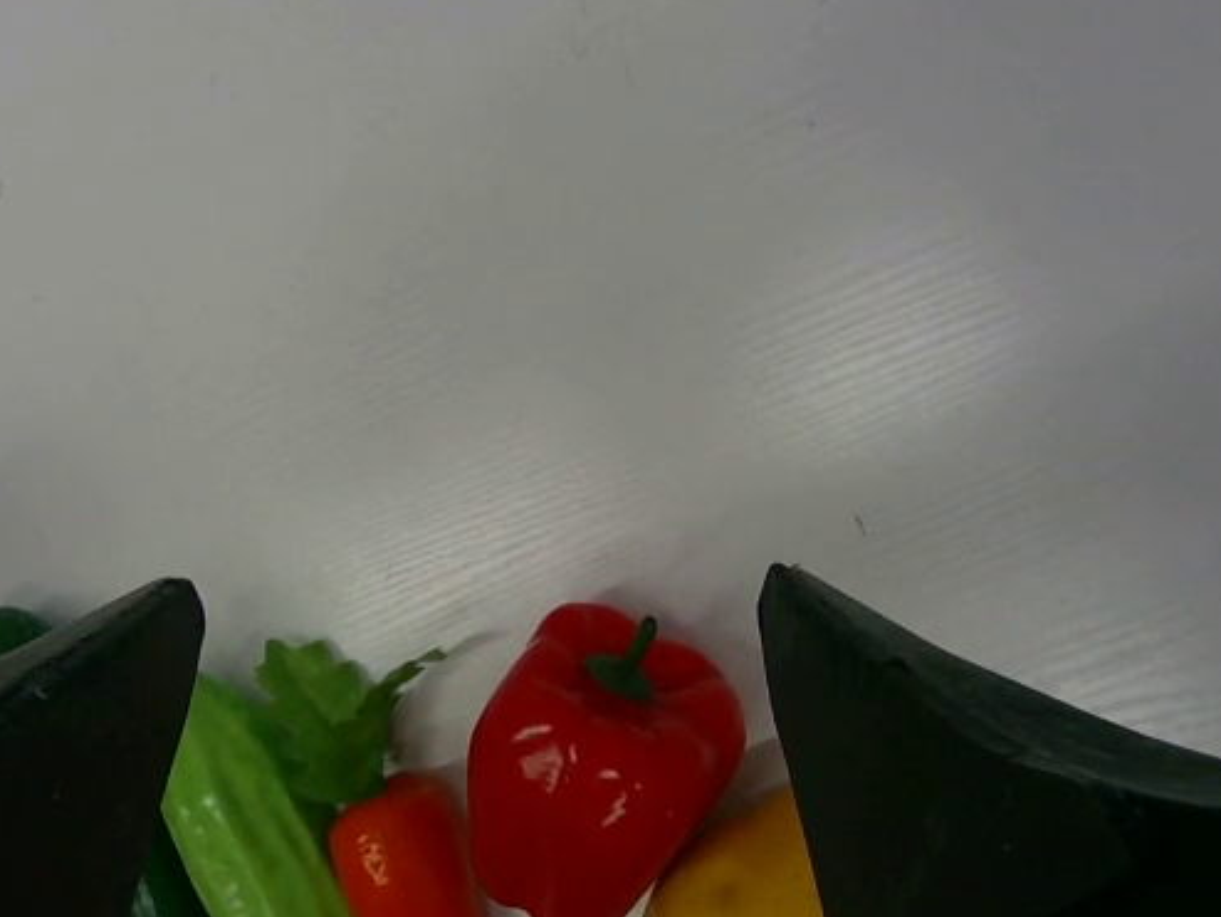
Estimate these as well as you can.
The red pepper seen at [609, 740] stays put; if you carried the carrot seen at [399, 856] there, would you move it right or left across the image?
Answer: right
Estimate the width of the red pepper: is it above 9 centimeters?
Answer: no
